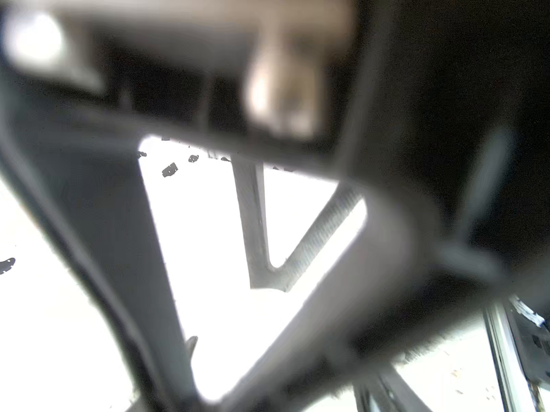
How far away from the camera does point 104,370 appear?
26.1 centimetres

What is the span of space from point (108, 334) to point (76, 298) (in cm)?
10.3

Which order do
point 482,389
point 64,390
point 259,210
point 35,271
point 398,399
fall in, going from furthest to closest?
point 35,271
point 64,390
point 482,389
point 259,210
point 398,399

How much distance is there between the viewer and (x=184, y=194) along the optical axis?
1.950 ft

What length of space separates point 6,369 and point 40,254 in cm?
23.7

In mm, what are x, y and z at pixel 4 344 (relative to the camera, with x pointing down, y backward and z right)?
(172, -295, -359)

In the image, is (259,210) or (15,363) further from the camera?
(15,363)

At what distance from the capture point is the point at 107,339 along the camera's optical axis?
293 mm

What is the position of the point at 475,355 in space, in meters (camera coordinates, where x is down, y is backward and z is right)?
(0.157, -0.248, 0.225)

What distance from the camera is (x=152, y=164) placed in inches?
25.72

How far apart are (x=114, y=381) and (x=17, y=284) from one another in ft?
0.96

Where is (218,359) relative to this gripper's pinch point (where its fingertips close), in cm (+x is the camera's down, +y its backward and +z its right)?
(11.5, -17.2, -6.6)

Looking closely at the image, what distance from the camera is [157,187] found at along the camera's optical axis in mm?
636

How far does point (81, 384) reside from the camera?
0.25 m

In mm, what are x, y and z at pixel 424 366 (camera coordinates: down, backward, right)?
(165, -243, 164)

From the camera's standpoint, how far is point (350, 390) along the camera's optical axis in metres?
0.23

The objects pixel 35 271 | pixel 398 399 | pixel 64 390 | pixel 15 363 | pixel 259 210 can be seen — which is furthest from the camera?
pixel 35 271

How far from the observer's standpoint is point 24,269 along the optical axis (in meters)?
0.41

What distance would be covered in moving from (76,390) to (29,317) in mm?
165

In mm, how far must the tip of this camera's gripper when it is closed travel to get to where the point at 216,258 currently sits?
324

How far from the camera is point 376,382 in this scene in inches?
2.76

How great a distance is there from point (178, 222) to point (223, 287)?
0.681ft

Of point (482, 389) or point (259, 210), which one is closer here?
point (259, 210)

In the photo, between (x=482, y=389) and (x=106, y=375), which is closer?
(x=482, y=389)

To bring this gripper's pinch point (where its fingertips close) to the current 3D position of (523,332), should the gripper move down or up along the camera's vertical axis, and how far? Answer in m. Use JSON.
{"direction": "down", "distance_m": 0.080}

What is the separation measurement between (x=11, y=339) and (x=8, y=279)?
149 millimetres

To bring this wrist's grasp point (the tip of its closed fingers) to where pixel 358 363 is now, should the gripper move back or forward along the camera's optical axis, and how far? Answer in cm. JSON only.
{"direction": "back", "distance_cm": 6.0}
